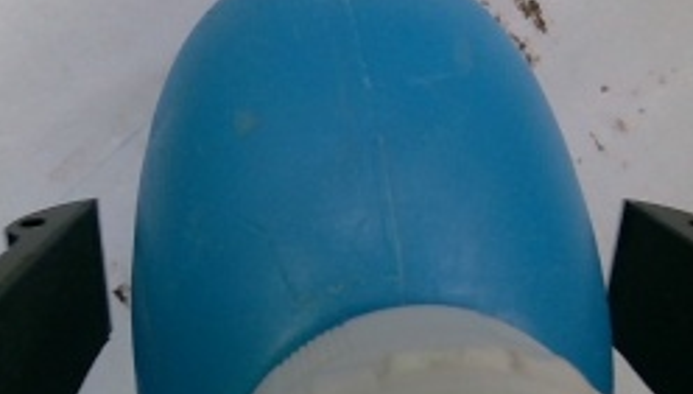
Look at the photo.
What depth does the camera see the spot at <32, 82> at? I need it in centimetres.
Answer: approx. 20.4 centimetres
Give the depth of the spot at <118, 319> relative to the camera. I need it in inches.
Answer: approx. 8.7 inches
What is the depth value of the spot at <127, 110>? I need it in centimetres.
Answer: approx. 21.0 centimetres
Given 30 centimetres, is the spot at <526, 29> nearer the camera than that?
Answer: yes
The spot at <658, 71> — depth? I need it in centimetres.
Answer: approx. 23.1 centimetres
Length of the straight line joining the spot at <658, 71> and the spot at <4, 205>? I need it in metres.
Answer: approx. 0.242 metres
